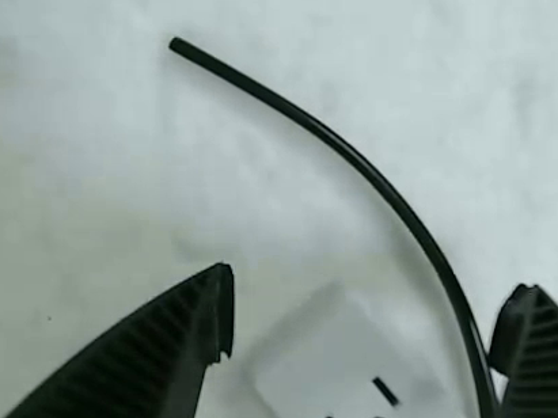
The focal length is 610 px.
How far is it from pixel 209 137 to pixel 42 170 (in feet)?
0.133

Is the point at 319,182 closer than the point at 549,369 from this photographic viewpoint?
No

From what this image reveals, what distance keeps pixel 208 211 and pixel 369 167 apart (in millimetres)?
39

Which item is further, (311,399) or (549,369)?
(311,399)

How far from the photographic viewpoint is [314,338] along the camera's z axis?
0.128 metres

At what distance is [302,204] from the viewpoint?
14.3 centimetres

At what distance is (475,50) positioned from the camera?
0.140 m

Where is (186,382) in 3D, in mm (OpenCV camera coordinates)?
(-16, 30, 105)

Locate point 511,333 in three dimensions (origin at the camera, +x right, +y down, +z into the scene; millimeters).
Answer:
(43, 23, 114)

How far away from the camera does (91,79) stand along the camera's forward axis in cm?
14.4

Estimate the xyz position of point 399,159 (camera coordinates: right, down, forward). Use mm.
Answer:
(28, -11, 142)

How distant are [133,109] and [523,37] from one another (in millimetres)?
91

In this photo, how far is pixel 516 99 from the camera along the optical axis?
0.459ft

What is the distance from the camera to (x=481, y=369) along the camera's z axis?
5.45 inches

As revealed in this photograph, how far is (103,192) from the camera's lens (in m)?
0.145

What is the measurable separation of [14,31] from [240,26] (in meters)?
0.054

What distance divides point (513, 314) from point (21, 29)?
0.410ft

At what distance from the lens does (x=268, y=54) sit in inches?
5.59

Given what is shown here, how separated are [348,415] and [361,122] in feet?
0.212

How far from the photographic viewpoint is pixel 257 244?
144 millimetres

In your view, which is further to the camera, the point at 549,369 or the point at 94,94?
the point at 94,94
